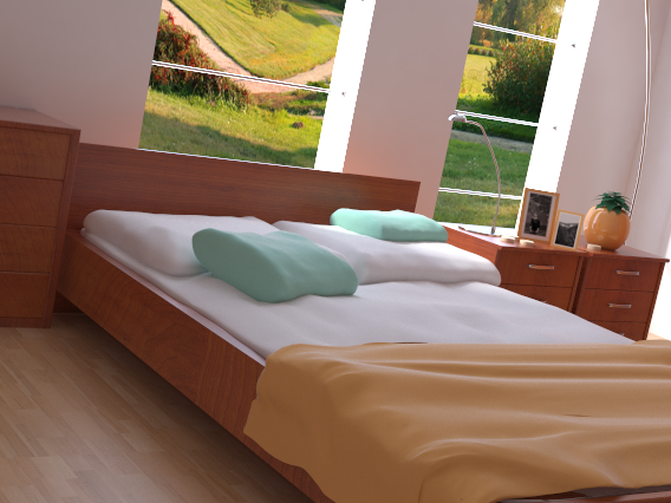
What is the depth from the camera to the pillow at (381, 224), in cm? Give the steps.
Opposite edges: (330, 223), (443, 226)
Real size across the view: about 39.8 cm
Size in pixels = sqrt((443 - 330)^2 + (226 - 223)^2) = 113 px
Focal length: about 1050 px
Depth = focal length * real size / size in pixels = 1050 * 39.8 / 113 = 369.8 cm
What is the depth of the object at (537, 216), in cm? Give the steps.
Opposite edges: (542, 190), (534, 241)
Real size across the view: about 19.4 cm
Size in pixels = sqrt((542 - 534)^2 + (241 - 190)^2) = 52 px
Depth = focal length * real size / size in pixels = 1050 * 19.4 / 52 = 391.7 cm
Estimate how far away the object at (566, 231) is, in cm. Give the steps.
Opposite edges: (570, 211), (564, 247)
Real size across the view: about 13.5 cm
Size in pixels = sqrt((570 - 564)^2 + (247 - 211)^2) = 36 px
Depth = focal length * real size / size in pixels = 1050 * 13.5 / 36 = 393.8 cm
